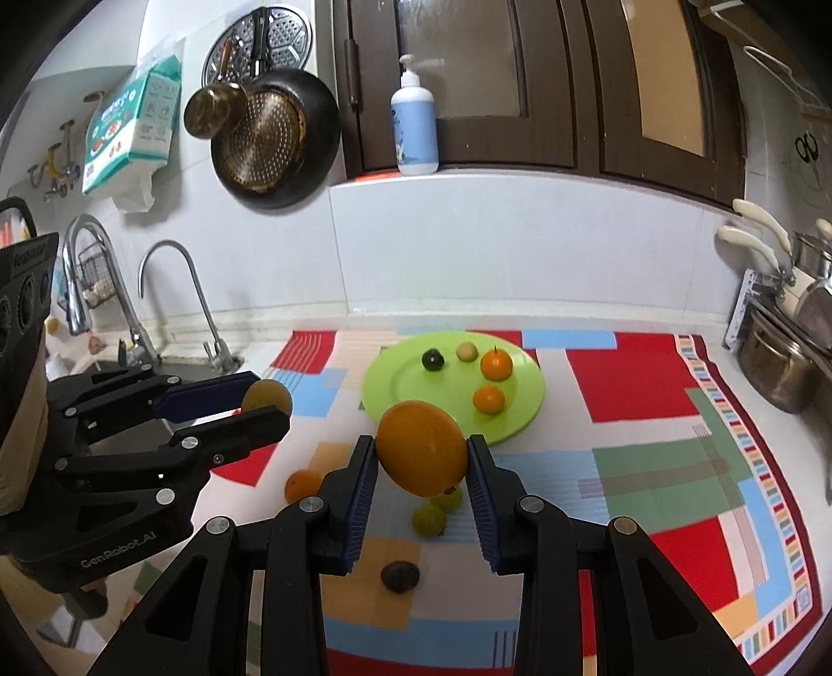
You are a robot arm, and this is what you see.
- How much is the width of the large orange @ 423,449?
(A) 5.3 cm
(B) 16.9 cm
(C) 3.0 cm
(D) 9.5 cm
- (C)
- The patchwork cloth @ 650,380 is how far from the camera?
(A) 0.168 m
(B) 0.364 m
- (B)
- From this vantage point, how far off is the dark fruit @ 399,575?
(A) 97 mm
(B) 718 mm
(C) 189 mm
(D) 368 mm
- (C)
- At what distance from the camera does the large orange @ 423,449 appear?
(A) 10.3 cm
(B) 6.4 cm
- (A)
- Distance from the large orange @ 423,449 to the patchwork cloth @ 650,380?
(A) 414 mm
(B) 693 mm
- (A)
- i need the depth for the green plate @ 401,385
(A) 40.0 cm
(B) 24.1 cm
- (A)
